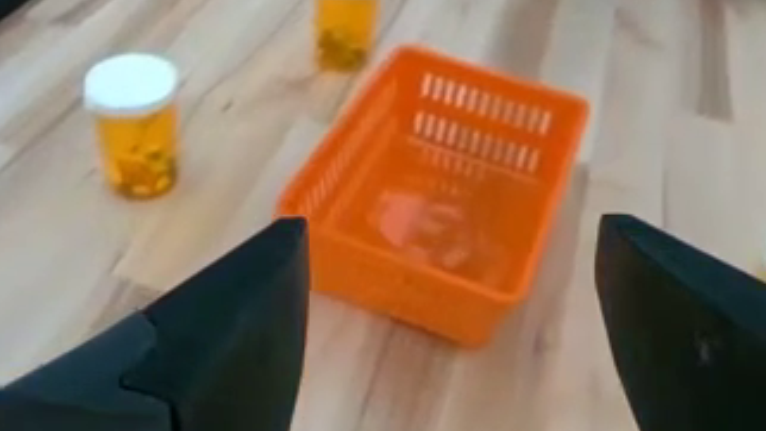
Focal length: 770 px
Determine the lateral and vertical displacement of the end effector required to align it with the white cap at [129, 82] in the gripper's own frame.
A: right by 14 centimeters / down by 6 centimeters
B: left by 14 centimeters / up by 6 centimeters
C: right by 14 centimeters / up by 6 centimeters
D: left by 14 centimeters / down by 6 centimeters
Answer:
D
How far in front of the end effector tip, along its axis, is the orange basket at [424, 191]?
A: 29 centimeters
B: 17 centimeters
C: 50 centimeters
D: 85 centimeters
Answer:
A
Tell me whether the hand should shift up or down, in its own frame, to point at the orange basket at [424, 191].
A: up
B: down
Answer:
B
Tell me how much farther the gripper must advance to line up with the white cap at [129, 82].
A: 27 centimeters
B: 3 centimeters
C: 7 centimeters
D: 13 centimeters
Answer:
A
